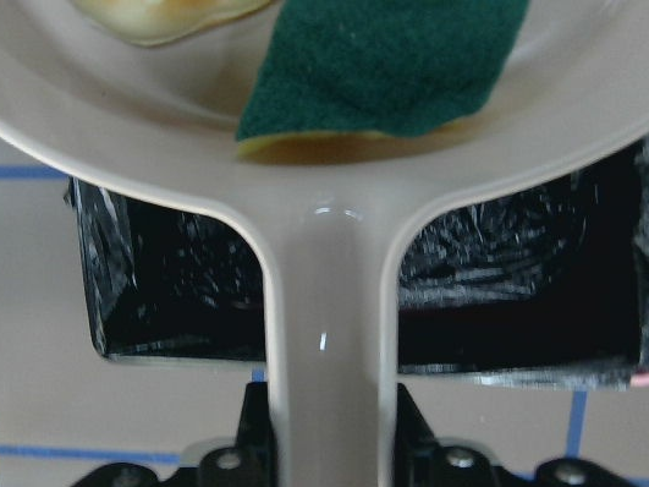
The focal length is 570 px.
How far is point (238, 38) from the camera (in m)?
0.178
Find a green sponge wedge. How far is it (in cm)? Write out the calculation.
Pixel: (397, 67)
Edges: (258, 77), (498, 77)
Span in the image = 498 − 258 = 240 px
Physical span ≈ 6.5 cm
Depth = focal length × physical span ÷ span in the image = 570 × 6.5 ÷ 240 = 15.4 cm
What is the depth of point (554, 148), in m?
0.131
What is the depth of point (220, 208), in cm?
13.2
